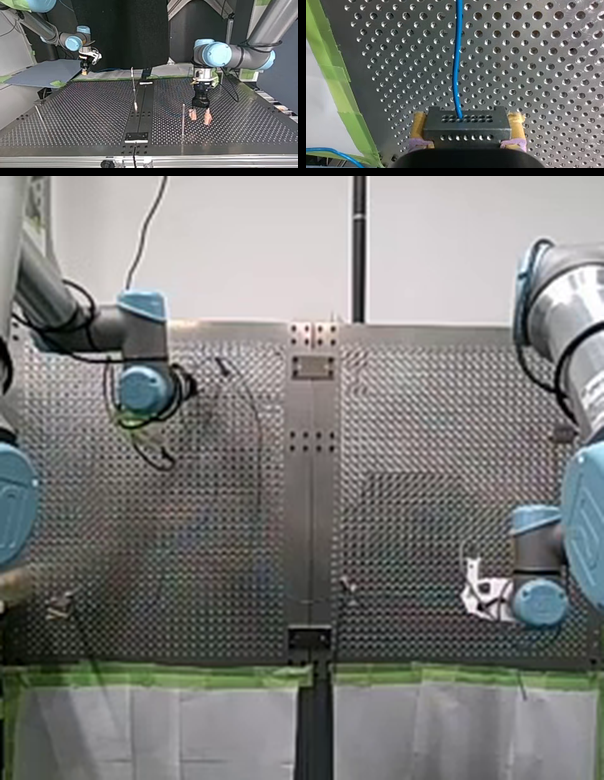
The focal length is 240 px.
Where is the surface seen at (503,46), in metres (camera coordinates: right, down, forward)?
(0.054, -0.042, 0.270)

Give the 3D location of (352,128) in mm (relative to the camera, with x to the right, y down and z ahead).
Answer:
(-176, 77, 428)

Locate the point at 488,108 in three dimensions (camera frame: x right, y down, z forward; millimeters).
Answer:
(47, 34, 335)

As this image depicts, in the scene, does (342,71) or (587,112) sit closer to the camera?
(587,112)

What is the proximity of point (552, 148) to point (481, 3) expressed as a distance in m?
0.24

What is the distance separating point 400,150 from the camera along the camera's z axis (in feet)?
1.45

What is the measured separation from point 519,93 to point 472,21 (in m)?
0.11

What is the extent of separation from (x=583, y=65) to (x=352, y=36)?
0.27 m

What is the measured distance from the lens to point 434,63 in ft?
1.01

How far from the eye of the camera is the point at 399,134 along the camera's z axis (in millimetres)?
411

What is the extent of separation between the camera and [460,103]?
33.8 cm

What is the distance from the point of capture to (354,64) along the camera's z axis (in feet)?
1.10

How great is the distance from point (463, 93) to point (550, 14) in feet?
0.48

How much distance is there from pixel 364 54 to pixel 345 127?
0.18 meters

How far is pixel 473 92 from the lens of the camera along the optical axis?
0.32 m

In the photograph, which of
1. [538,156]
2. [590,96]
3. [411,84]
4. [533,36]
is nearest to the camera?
[533,36]

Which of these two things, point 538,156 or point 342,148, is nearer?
point 538,156

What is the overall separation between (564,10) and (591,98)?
0.393 feet

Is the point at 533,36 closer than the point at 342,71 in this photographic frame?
Yes

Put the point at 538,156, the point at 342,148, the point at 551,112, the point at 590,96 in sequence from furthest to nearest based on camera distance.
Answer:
the point at 342,148 > the point at 538,156 > the point at 551,112 > the point at 590,96

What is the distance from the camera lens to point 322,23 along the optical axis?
30.4 cm

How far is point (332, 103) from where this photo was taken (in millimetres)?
399

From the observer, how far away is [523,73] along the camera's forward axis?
0.29 meters
